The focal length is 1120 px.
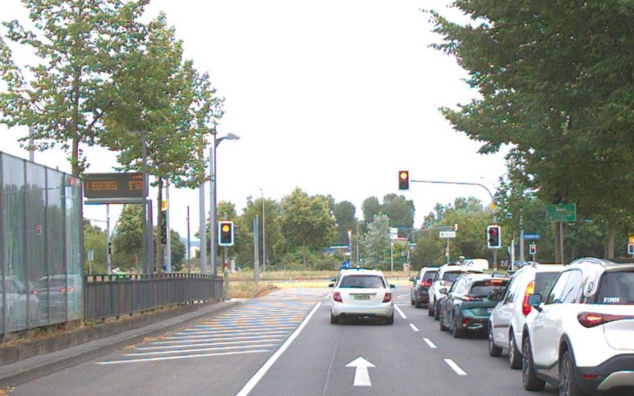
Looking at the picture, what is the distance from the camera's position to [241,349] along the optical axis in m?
21.4

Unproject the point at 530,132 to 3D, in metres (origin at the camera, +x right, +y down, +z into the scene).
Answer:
(5.85, -1.72, 30.67)

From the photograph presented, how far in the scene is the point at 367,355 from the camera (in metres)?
19.8

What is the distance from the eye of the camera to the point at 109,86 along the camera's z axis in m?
22.3

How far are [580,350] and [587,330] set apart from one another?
0.21m

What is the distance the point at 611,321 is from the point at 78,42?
14255 millimetres

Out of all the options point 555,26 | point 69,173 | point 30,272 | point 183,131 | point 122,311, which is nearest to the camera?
point 30,272

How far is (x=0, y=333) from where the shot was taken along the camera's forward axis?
1646cm

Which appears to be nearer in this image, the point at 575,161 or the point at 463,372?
the point at 463,372

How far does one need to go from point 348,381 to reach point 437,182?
36094mm

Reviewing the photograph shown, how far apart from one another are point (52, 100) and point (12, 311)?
7477mm

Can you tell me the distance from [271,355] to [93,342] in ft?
11.5

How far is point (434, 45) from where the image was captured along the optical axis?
2487cm

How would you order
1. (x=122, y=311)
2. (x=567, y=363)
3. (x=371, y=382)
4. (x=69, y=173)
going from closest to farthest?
(x=567, y=363)
(x=371, y=382)
(x=69, y=173)
(x=122, y=311)

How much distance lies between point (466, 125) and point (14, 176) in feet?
57.1

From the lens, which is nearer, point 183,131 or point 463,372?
point 463,372

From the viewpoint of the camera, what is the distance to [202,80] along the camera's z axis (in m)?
32.9

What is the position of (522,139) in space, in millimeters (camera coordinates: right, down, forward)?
(5624, -1533, 30548)

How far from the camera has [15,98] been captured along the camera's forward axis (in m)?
23.3

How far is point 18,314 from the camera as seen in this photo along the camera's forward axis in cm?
1747

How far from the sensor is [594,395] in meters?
11.3

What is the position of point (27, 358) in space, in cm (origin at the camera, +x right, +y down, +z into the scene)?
(-436, 232, 1705)

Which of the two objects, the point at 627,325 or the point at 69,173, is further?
the point at 69,173
